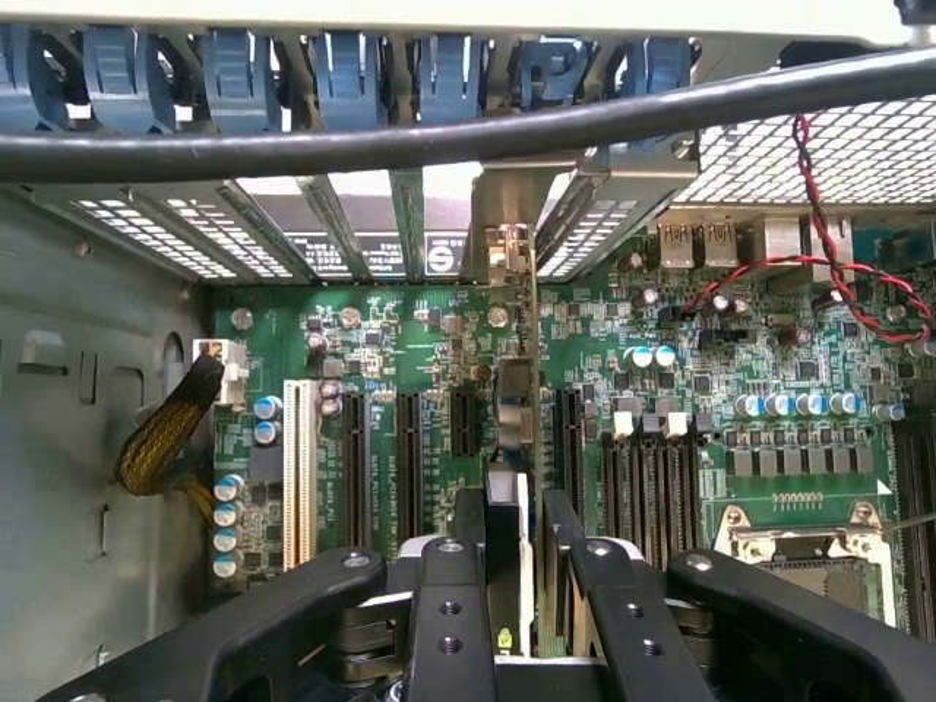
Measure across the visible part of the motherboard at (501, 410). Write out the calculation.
True size ~ 26.4 cm
Edges: (245, 397), (894, 430)
Size in the image = sqrt((894 - 245)**2 + (430 - 397)**2) = 650 px
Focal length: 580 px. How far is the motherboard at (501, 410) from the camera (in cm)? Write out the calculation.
Distance from the camera = focal length * true size / size in the image = 580 * 26.4 / 650 = 23.6 cm
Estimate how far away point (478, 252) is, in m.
0.18
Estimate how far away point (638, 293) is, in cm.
23.0
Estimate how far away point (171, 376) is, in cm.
20.4
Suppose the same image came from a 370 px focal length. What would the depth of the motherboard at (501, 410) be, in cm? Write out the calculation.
Distance from the camera = focal length * true size / size in the image = 370 * 26.4 / 650 = 15.0 cm
